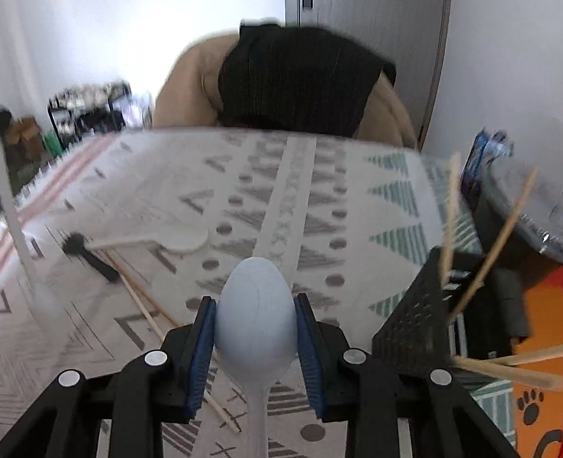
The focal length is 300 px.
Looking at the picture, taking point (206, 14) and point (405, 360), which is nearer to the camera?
point (405, 360)

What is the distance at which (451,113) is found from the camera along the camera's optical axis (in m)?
1.26

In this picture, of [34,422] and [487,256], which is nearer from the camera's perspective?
[34,422]

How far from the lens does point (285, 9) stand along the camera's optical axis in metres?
1.22

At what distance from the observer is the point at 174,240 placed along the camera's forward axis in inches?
11.93

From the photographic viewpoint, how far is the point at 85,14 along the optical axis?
117.6cm

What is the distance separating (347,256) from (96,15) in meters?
2.01

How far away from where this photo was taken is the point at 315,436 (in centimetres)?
18.0

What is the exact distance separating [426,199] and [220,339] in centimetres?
35.2

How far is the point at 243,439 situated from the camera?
6.91 inches

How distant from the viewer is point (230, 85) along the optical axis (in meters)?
0.49

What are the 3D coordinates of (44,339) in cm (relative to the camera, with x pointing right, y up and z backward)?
(-23.3, -11.3, -20.9)

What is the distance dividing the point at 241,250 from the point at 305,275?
0.230 ft

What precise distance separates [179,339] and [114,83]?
78.83 inches

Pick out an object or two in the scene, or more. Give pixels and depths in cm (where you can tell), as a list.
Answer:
- black perforated utensil holder (411, 330): 15.9 cm
- dark lidded pot (536, 215)
- pale plastic spoon (255, 330): 10.3 cm
- patterned tablecloth (300, 195): 36.5 cm
- white flat spoon (176, 240): 30.3 cm
- white utensil (12, 224): 13.9 cm

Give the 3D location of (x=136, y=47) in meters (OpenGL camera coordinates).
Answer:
(-0.856, 1.116, -1.389)

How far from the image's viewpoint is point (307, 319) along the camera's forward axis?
3.98 inches

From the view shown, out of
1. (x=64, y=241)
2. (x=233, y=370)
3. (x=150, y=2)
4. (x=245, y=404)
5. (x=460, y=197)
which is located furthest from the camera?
(x=150, y=2)
